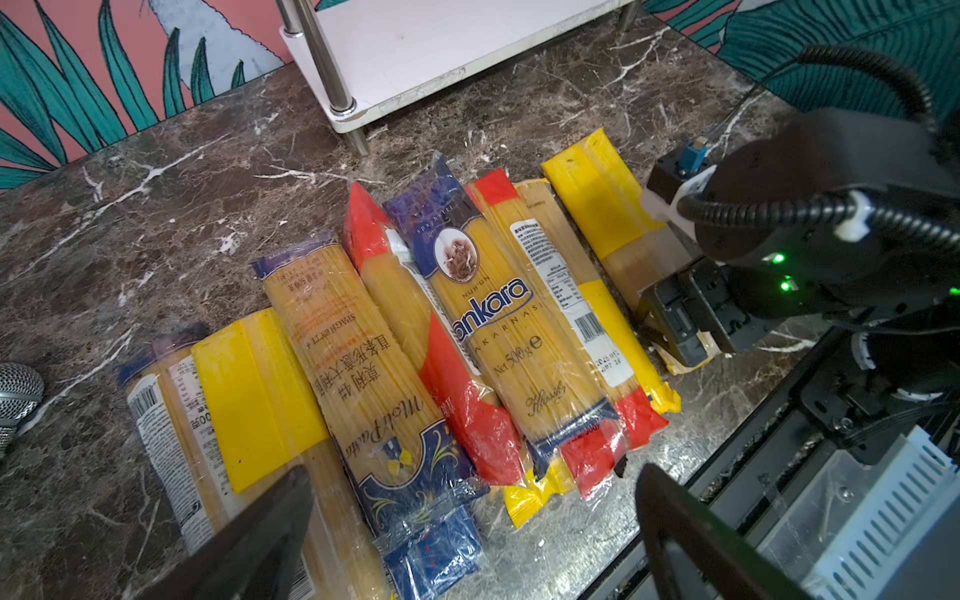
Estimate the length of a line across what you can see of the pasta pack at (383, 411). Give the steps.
True size ≈ 7.8 cm
Edge pixels: (332, 434), (428, 392)
Size in pixels = √((428 − 332)² + (434 − 392)²) = 105 px
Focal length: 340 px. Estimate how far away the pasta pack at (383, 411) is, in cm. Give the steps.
Depth = focal length × true size ÷ size in pixels = 340 × 7.8 ÷ 105 = 25.3 cm
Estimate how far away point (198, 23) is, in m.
0.46
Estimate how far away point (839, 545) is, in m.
0.27
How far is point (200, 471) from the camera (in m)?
0.27
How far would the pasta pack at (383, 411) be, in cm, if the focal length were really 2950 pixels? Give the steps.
Depth = focal length × true size ÷ size in pixels = 2950 × 7.8 ÷ 105 = 219.1 cm
